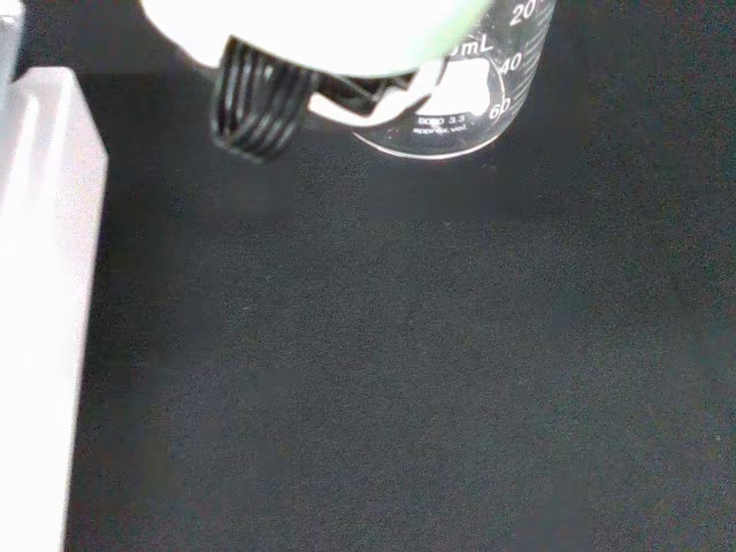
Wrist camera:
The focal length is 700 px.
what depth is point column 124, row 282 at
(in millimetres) Around 278 mm
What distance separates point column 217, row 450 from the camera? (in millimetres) Around 242 mm
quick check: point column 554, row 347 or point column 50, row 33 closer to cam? Point column 554, row 347
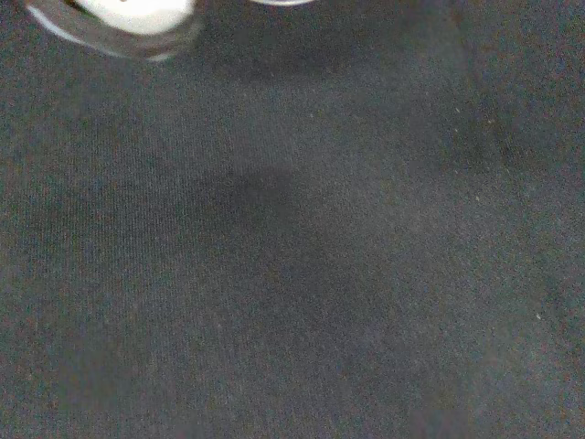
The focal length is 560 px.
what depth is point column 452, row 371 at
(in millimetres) Around 130 mm
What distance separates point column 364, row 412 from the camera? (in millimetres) Around 124 mm
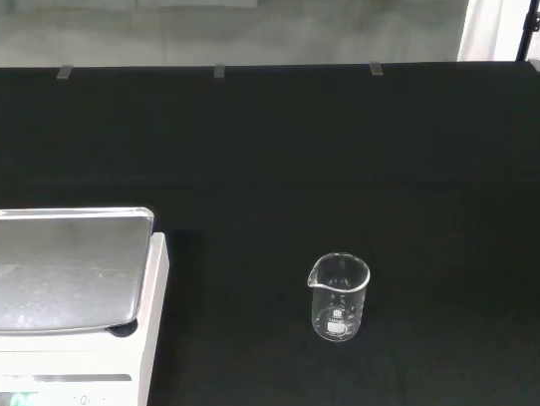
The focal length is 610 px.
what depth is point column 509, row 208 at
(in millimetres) Around 760 mm
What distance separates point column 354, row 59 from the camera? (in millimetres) Around 1364 mm
